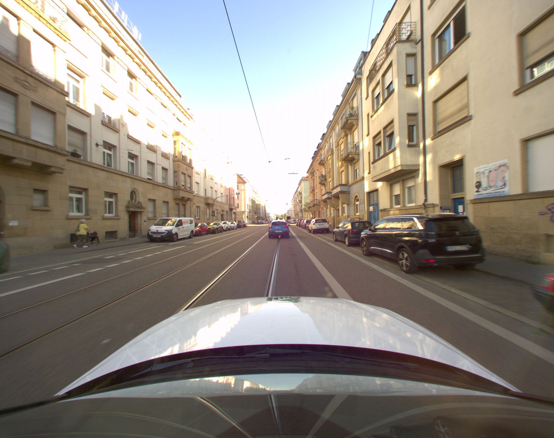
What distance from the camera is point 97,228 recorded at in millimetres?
14108

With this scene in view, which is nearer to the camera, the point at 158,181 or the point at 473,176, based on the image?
the point at 473,176

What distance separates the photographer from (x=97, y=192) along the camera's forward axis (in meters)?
14.1

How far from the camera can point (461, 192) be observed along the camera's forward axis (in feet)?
29.6

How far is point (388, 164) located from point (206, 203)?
92.8 ft

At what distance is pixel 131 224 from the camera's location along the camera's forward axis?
58.6 feet

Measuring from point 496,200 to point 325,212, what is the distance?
94.7 ft

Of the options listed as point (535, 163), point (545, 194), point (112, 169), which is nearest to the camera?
point (545, 194)

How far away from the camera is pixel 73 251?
1083 cm

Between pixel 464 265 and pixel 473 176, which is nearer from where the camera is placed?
pixel 464 265

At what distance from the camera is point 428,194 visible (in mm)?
10495

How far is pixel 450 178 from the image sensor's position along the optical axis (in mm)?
9661

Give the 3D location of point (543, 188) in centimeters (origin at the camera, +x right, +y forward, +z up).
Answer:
(761, 600, 83)

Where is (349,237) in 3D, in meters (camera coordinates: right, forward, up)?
(3.76, 11.31, -1.07)

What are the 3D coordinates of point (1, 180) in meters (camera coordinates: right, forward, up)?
(-12.57, 9.32, 1.64)

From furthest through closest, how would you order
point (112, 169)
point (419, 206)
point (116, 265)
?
point (112, 169) > point (419, 206) > point (116, 265)

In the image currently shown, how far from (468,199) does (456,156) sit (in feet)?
6.26

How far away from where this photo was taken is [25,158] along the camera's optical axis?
9.57 meters

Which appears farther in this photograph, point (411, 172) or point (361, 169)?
point (361, 169)

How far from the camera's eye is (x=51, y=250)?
36.8 feet

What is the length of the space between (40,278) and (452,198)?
15776 mm

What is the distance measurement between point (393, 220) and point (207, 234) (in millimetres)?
21368

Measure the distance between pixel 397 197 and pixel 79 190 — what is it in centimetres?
2078
